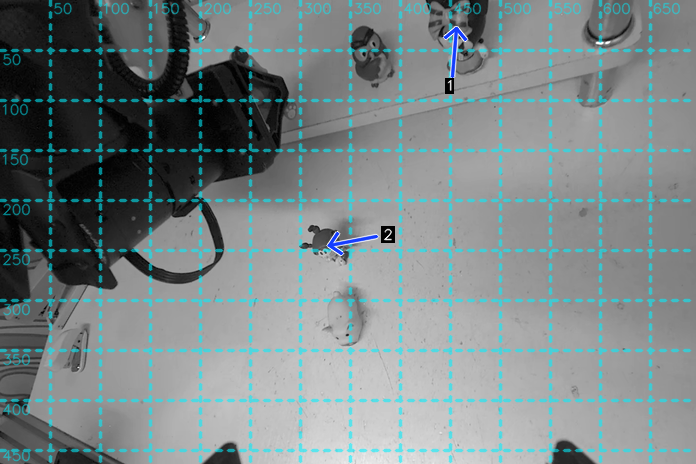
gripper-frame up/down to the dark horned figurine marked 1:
up by 13 cm
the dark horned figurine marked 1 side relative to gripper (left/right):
right
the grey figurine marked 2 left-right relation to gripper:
left
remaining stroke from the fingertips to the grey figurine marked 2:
25 cm
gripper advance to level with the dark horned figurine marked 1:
22 cm
